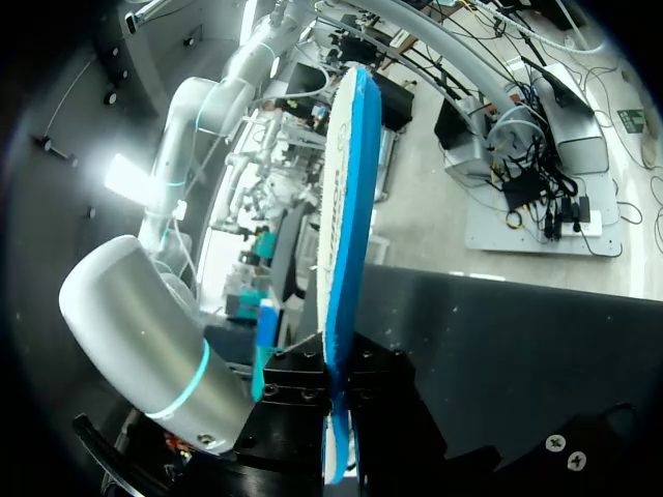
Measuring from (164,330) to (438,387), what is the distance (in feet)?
0.982

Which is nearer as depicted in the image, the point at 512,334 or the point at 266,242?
the point at 512,334

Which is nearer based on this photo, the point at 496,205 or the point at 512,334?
the point at 512,334

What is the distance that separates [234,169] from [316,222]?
68.9 cm

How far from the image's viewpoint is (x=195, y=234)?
4.429 metres

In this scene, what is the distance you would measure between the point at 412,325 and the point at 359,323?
159 mm

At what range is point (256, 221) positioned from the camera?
3.904 metres

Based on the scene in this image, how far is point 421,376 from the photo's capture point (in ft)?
0.848

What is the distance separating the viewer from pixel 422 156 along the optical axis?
150.5 centimetres

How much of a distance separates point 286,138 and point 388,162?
1.045 meters

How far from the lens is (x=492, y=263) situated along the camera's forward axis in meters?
0.828

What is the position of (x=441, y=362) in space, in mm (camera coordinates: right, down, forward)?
(134, 140, 235)

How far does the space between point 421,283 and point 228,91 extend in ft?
1.805

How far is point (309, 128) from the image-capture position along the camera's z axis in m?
2.022

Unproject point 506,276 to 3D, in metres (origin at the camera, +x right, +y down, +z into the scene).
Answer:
(0.732, 0.097, 0.744)

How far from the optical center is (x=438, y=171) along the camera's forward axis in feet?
4.304

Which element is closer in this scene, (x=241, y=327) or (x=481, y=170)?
(x=481, y=170)

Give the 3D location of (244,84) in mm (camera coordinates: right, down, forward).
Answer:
(-211, -388, 353)

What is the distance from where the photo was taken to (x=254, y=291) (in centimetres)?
212.1

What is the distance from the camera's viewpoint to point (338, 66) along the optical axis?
10.734 ft

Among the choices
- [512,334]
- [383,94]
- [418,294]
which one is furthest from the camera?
[383,94]

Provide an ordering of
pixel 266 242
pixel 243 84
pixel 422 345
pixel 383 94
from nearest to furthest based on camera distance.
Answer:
pixel 422 345 < pixel 243 84 < pixel 383 94 < pixel 266 242

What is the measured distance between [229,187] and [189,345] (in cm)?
146.4
